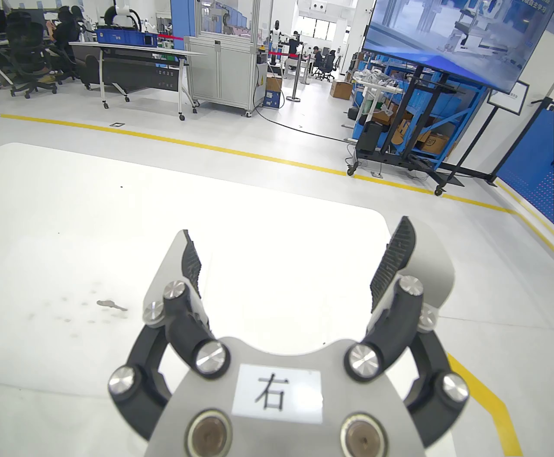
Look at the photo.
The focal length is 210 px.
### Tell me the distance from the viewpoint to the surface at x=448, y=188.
Approx. 223.8 cm

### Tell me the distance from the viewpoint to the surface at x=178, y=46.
Approx. 265.3 cm

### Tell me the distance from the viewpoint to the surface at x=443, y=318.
Approx. 107.5 cm

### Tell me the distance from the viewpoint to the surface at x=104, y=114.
Approx. 241.9 cm

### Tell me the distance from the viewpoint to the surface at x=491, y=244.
Approx. 162.8 cm

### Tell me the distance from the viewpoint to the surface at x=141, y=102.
Approx. 283.4 cm

